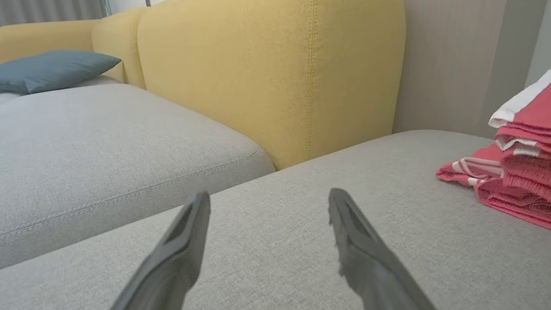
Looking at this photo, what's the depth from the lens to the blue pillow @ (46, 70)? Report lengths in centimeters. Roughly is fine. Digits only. 128
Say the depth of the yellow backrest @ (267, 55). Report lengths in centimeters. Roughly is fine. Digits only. 62
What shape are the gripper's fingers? They are long and narrow, tapering towards their tips.
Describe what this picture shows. A gripper faces a sofa with grey seats and a yellow back, with a blue pillow on the left and a stack of folded red and white cloth on the right.
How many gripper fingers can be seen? Two gripper fingers can be seen.
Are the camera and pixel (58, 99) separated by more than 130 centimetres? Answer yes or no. no
